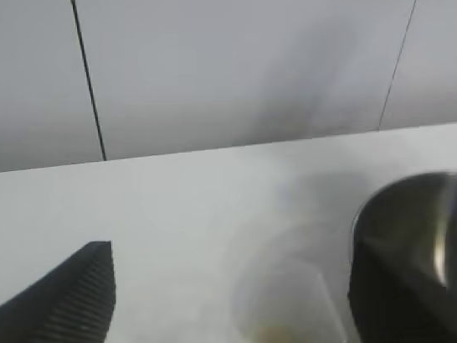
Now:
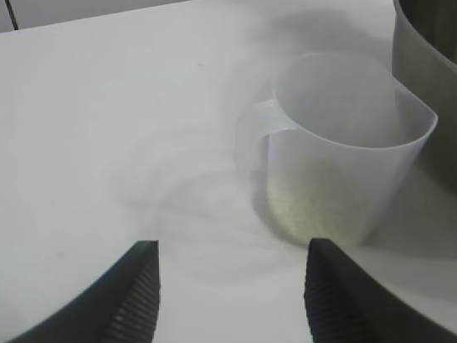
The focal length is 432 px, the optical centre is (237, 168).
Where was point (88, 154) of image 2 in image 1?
hidden
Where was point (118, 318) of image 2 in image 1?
on the gripper
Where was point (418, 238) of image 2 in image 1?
out of view
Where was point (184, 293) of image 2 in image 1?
out of view
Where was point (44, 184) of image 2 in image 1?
hidden
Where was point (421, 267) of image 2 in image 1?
out of view
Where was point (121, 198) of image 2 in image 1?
[113, 327]
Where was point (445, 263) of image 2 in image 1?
out of view
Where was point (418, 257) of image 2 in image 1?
out of view
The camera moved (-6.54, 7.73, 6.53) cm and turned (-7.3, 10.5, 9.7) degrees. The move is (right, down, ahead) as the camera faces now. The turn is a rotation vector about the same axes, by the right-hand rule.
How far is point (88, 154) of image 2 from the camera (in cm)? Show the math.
In image 1: hidden, so can't triangulate
Estimated depth ~ 26.9 cm
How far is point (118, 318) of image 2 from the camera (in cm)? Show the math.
In image 1: it moves with the camera, so can't triangulate
Estimated depth ~ 8.5 cm
